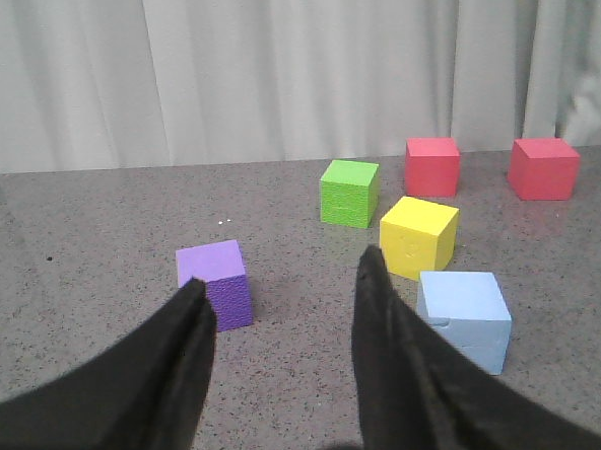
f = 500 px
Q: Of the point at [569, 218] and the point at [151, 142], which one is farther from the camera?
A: The point at [151, 142]
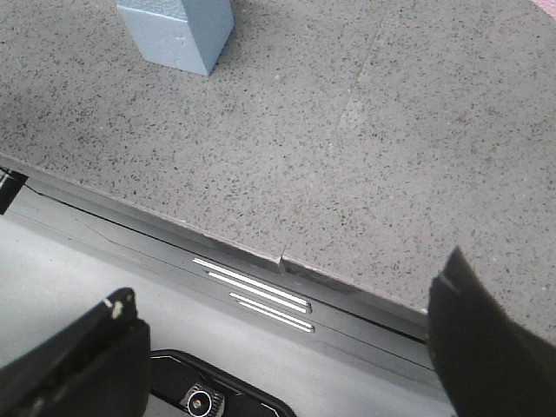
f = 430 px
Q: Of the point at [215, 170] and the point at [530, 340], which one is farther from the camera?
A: The point at [215, 170]
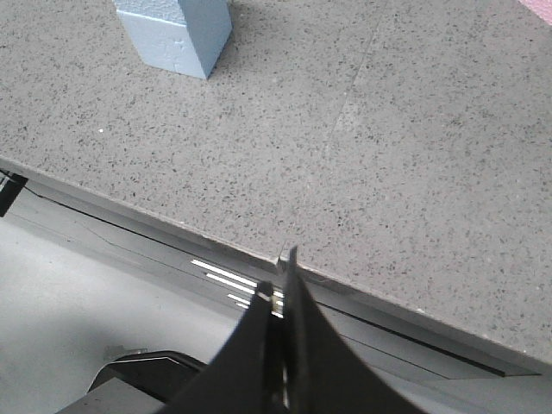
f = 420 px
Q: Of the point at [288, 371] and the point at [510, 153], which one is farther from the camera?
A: The point at [510, 153]
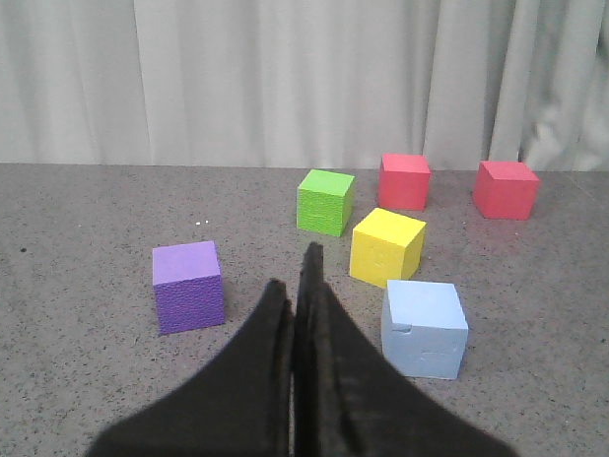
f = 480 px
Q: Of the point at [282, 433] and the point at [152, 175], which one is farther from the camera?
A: The point at [152, 175]
